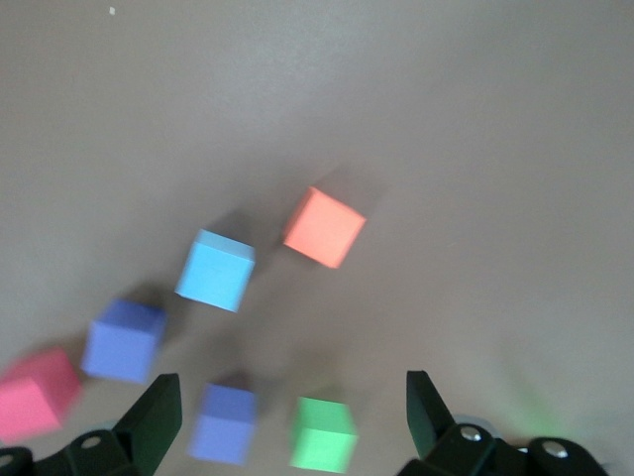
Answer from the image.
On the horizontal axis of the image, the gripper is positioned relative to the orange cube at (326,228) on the left.
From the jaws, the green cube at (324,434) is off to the right as seen in the photo.
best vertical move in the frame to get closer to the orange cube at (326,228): up
